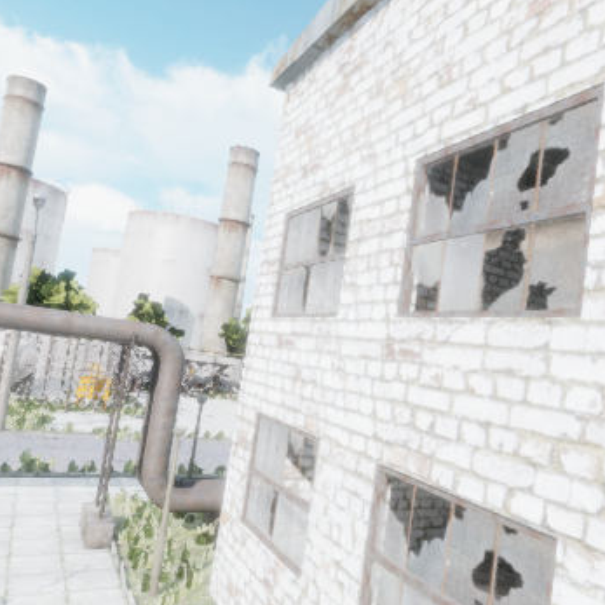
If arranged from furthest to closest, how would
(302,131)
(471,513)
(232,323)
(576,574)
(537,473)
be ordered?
1. (232,323)
2. (471,513)
3. (302,131)
4. (537,473)
5. (576,574)

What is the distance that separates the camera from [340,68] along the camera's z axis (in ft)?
33.3

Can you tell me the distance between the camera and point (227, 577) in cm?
1097

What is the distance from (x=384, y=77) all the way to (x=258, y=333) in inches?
219

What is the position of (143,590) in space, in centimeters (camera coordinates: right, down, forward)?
(-309, 577, 1152)

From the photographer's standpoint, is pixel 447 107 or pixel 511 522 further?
pixel 447 107

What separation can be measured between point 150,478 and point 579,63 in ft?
42.4

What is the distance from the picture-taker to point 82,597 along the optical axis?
438 inches

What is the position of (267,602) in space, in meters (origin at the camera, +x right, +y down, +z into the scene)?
(-0.52, 4.92, 9.16)

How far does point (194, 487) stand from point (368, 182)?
35.1 feet

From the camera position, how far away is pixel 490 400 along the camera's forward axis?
533cm

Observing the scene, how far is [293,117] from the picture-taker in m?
12.0

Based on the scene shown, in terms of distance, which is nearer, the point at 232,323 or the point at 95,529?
the point at 95,529

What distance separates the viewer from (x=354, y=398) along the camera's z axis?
774 cm

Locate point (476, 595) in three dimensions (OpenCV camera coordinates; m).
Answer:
(3.88, 6.46, 11.74)

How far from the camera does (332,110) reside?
10182 millimetres

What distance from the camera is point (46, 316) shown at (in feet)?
44.0

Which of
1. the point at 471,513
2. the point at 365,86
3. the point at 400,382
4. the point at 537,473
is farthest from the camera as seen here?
the point at 471,513

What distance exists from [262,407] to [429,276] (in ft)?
18.7

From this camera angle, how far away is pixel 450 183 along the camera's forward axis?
14.2m

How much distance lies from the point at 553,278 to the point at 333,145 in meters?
9.28

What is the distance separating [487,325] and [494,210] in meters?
10.3

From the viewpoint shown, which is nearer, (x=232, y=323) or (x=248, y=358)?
(x=248, y=358)
